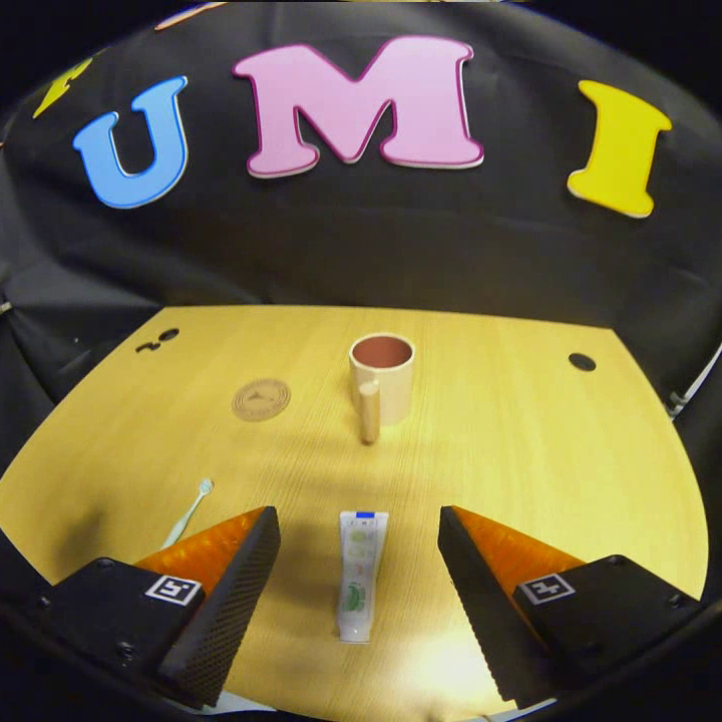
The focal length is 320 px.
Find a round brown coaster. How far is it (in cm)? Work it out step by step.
Position in the image: (261, 400)
Opposite edges: (232, 409), (289, 390)
Apparent span = sqrt((289 - 232)^2 + (409 - 390)^2) = 60 px
True span ≈ 9.0 cm
Depth = focal length * true span / apparent span = 320 * 9.0 / 60 = 48.0 cm
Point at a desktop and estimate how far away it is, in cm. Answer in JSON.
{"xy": [516, 442], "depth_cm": 35.6}
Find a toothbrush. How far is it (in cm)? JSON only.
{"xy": [185, 520], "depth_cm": 28.1}
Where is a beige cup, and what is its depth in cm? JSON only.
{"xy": [381, 380], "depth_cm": 35.4}
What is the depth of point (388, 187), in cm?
42.2
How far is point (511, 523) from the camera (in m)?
0.268
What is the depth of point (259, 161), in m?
0.389
